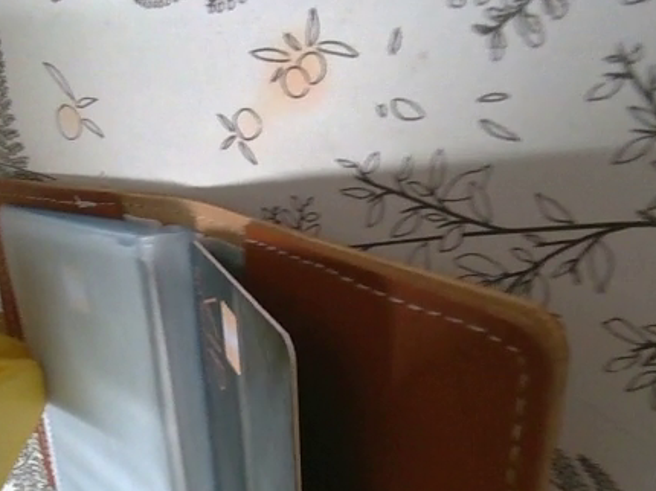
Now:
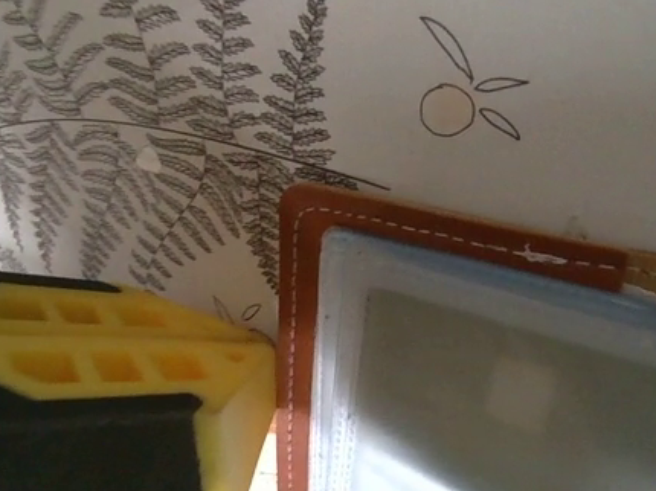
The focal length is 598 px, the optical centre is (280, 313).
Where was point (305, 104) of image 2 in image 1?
[8, 126]
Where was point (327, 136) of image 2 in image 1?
[22, 147]
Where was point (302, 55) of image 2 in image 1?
[0, 93]
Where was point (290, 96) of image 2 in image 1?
[0, 121]
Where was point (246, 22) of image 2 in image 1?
out of view
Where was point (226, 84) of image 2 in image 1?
out of view
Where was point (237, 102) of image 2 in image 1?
out of view
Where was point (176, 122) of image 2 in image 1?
out of view
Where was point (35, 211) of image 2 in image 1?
out of view
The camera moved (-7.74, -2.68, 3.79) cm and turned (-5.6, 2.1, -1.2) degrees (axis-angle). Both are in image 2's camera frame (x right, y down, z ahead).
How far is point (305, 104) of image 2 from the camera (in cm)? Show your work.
Same point in image 1: (8, 126)
Lens distortion: small
With the camera's turn undone = (8, 126) rotated by (5.6, -2.1, 1.2) degrees = (-25, 49)
Parallax in x = -25 - 305 = -330 px
Pixels from centre = -25 - 280 = -305 px
Depth = (focal length · move right - pixels from centre · move ahead) / parallax = (598 · (-7.74) - (-305) · 3.79) / (-330) = (-4628.52 - (-1155.95)) / (-330) = -3472.57 / (-330) = 10.5 cm
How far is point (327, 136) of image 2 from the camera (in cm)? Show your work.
Same point in image 1: (22, 147)
Lens distortion: small
With the camera's turn undone = (22, 147) rotated by (5.6, -2.1, 1.2) degrees = (-9, 73)
Parallax in x = -9 - 327 = -336 px
Pixels from centre = -9 - 280 = -289 px
Depth = (focal length · move right - pixels from centre · move ahead) / parallax = (598 · (-7.74) - (-289) · 3.79) / (-336) = (-4628.52 - (-1095.31)) / (-336) = -3533.21 / (-336) = 10.5 cm
